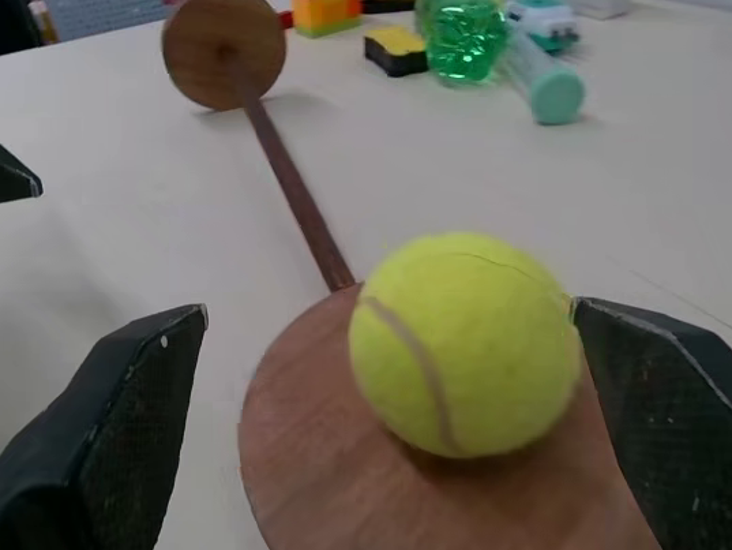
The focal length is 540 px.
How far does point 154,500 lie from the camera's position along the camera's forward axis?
0.242 feet

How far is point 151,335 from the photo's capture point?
77 millimetres

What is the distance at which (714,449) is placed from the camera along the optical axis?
0.067m

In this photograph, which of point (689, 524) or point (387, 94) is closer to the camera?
point (689, 524)

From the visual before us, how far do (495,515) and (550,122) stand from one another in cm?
28.0

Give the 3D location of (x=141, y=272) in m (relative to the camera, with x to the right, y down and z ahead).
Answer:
(-0.110, -0.001, 0.257)

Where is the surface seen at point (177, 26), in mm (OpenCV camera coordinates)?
(-126, -166, 350)

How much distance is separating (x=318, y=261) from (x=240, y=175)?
0.373ft

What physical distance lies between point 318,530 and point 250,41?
345 millimetres

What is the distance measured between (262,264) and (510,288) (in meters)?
0.146

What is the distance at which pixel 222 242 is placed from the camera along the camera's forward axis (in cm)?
27.2

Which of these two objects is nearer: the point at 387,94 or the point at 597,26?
the point at 387,94

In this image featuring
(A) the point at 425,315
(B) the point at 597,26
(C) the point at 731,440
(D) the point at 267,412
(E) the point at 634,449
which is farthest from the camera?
(B) the point at 597,26

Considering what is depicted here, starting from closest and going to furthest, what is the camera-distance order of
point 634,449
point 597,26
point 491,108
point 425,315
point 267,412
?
1. point 634,449
2. point 425,315
3. point 267,412
4. point 491,108
5. point 597,26

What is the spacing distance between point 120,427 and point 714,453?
7.2 cm

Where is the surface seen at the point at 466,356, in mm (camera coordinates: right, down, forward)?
(25, 20, 134)

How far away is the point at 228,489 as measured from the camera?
16.7cm

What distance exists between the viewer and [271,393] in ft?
0.602

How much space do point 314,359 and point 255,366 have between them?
2.7 cm

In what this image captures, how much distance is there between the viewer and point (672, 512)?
7.5cm

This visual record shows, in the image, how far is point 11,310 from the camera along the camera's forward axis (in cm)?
23.8

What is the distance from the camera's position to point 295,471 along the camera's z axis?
0.529 feet

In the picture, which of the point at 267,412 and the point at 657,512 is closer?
the point at 657,512
